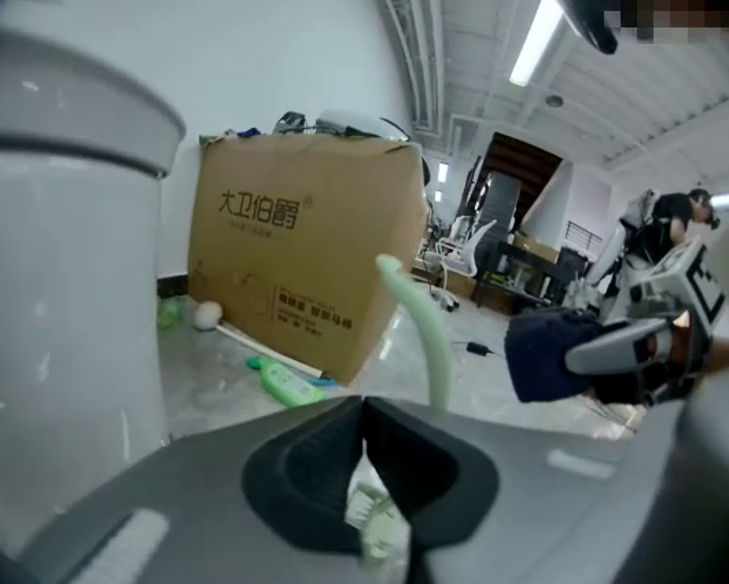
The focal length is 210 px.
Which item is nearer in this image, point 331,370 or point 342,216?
point 342,216

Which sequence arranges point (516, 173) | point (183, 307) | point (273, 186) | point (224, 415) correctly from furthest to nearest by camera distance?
point (516, 173) > point (183, 307) > point (273, 186) > point (224, 415)

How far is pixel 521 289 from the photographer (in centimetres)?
259.7

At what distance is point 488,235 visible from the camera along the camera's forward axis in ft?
9.52

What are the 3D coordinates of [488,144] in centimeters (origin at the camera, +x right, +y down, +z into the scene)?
(232.9, -278.5, 308.9)

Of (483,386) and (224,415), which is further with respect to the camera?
(483,386)

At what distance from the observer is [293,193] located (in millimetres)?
499

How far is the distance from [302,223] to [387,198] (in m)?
0.22

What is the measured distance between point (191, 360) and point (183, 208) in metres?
0.60

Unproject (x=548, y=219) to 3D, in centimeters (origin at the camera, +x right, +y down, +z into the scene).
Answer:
(329.3, -131.9, 287.8)

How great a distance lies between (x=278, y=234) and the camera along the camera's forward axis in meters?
0.53

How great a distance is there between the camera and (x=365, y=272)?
0.49m

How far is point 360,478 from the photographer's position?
1.025 feet

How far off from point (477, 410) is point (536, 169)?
4583 millimetres

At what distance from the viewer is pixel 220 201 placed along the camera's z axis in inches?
23.25

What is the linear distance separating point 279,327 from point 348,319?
0.23 meters

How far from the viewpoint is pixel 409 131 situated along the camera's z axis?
302.5 cm

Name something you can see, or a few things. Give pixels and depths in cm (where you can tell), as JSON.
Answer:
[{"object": "green bottle", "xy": [282, 382], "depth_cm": 45.4}, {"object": "cardboard box", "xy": [304, 261], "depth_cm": 52.5}, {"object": "brush handle", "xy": [426, 344]}]
